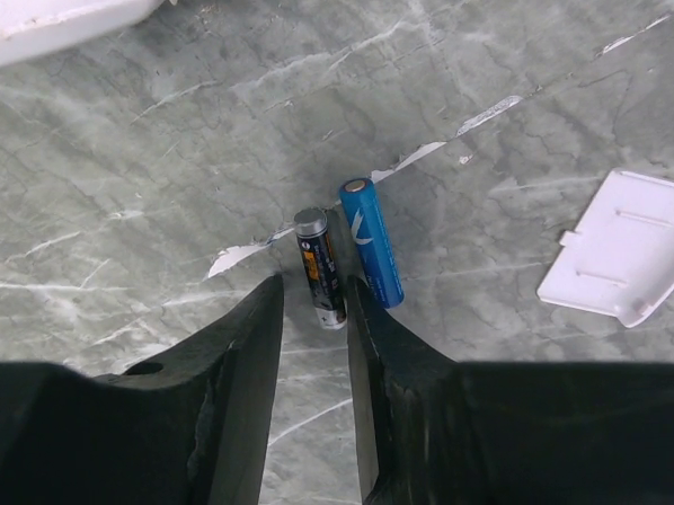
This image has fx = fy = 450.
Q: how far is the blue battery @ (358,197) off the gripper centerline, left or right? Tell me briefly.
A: Maybe 1.4 cm right.
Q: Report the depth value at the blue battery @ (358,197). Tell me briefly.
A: Somewhere near 12.3 cm.
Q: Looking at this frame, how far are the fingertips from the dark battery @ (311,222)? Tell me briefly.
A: Something like 2.9 cm.
